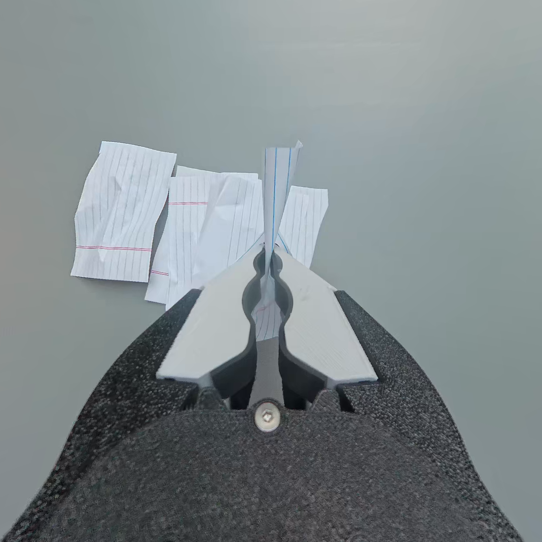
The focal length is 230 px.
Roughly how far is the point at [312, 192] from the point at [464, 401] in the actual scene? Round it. 21 centimeters.
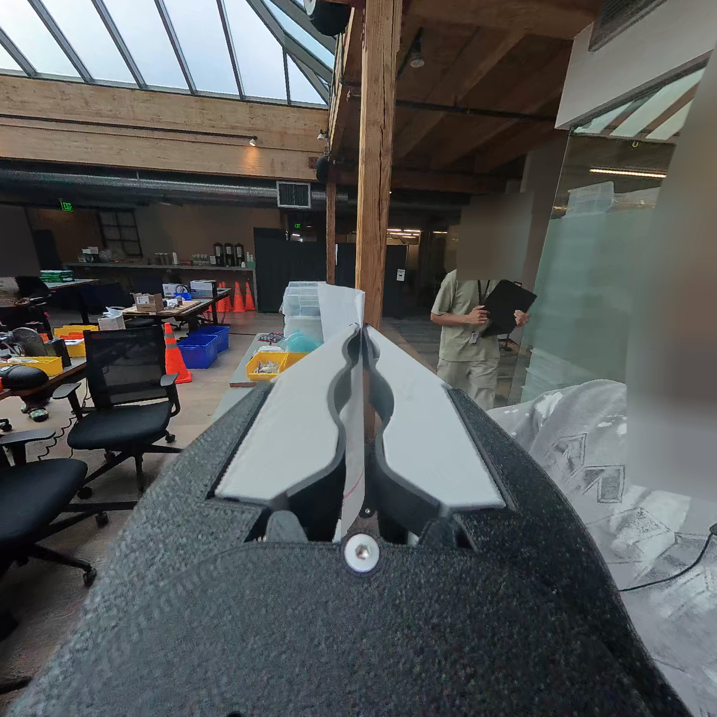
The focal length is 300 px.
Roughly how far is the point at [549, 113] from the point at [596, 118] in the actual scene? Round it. 255 centimeters.
